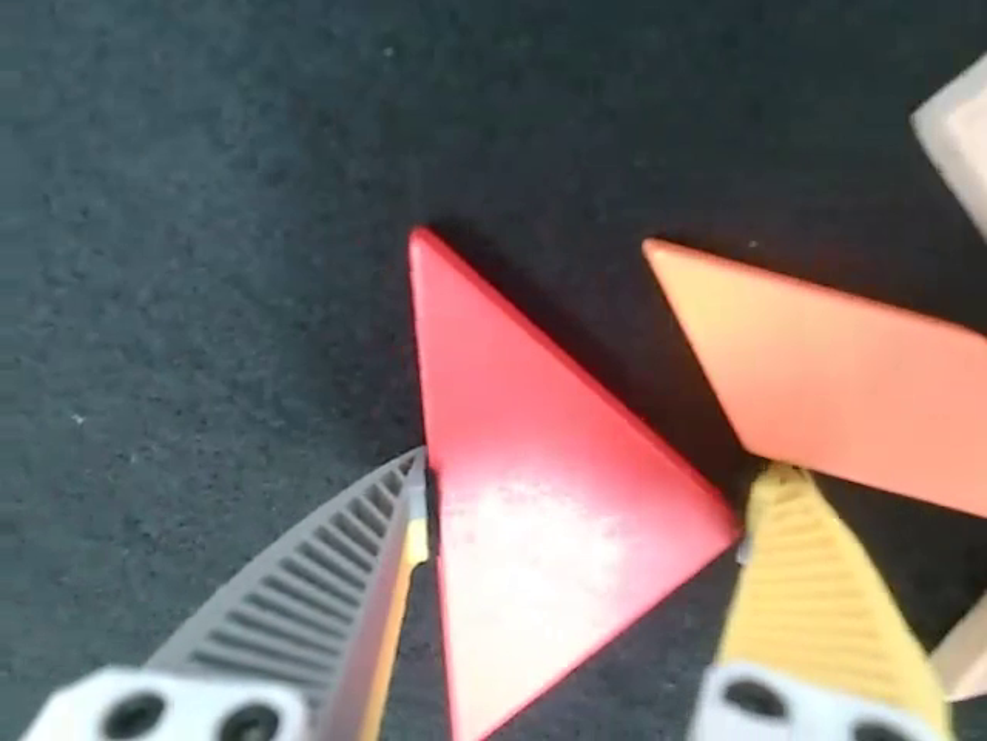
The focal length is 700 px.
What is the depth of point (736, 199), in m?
0.096
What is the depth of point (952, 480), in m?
0.106
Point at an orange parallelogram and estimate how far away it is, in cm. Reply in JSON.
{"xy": [848, 388], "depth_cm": 10.3}
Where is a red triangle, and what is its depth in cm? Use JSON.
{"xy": [540, 527], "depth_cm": 12.0}
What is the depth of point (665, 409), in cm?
11.1
